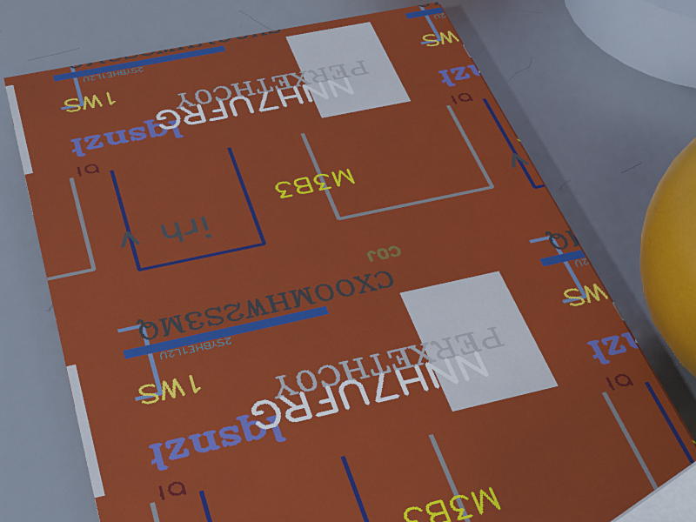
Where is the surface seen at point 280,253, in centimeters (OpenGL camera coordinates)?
(-1.6, 0.2, -34.3)

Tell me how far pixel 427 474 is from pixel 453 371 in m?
0.029

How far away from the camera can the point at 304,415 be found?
30.9cm

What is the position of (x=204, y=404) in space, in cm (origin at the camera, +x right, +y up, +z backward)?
(-3.2, -3.2, -31.1)

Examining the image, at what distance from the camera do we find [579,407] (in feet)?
1.023

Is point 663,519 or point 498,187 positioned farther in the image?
point 498,187

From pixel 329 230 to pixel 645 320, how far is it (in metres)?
0.082

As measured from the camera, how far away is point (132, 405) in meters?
0.311

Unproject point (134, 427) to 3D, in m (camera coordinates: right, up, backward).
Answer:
(-0.047, -0.036, -0.306)

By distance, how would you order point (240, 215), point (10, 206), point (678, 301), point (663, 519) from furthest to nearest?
point (10, 206), point (240, 215), point (678, 301), point (663, 519)

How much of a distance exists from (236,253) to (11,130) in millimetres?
93

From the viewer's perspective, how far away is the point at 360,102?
383 millimetres

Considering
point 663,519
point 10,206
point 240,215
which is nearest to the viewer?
point 663,519

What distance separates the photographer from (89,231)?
347 millimetres

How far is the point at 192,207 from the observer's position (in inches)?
13.92

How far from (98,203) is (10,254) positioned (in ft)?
0.095

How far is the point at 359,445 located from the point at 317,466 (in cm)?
1.1

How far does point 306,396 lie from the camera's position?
1.027 ft

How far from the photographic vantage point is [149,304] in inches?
13.04

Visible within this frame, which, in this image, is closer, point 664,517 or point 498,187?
point 664,517

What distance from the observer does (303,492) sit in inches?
11.63

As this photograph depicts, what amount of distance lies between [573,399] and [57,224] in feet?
0.439
